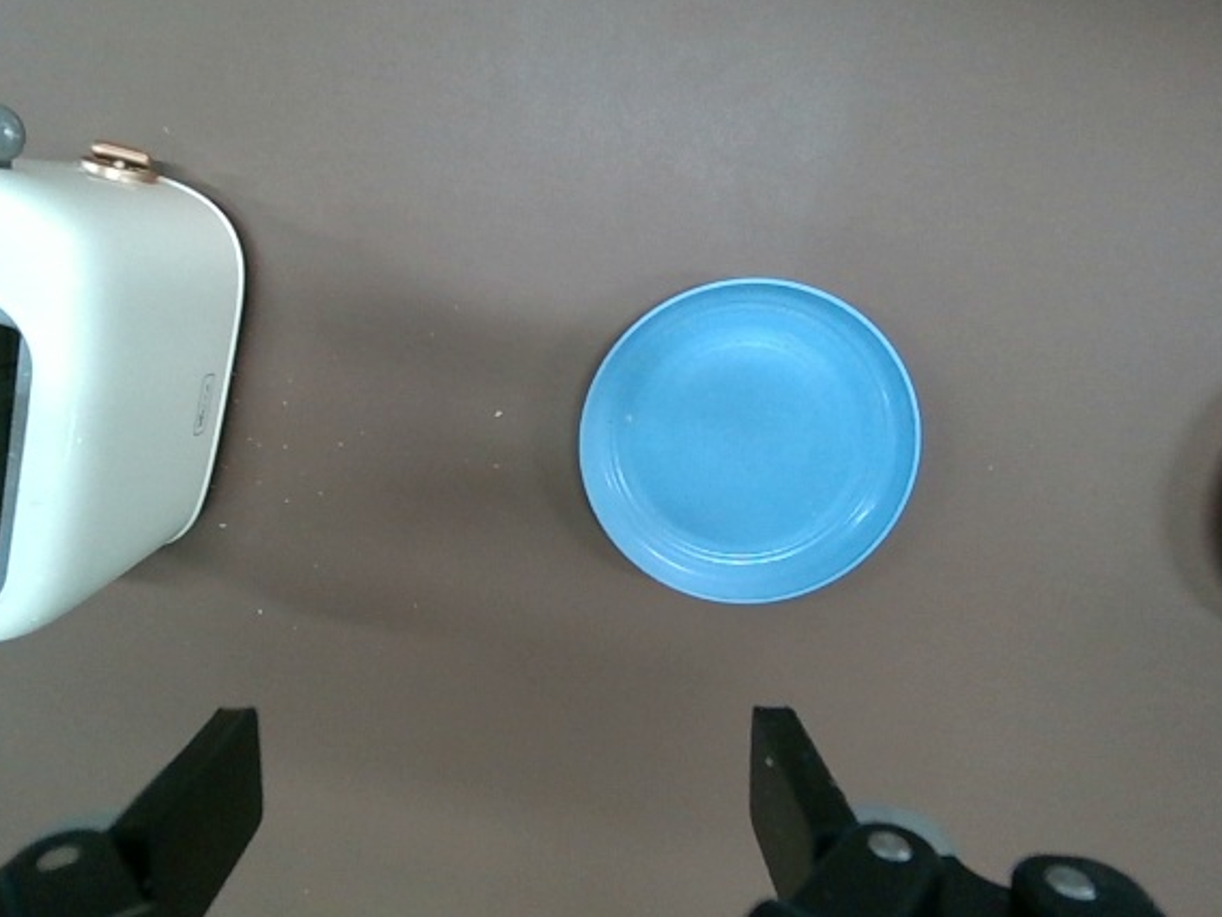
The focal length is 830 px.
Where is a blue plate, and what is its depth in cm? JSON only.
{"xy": [752, 432], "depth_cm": 50.6}
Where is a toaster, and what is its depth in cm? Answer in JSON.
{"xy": [74, 288], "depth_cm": 35.3}
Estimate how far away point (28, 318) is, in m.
0.350
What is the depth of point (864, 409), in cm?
49.3
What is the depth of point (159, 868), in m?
0.114
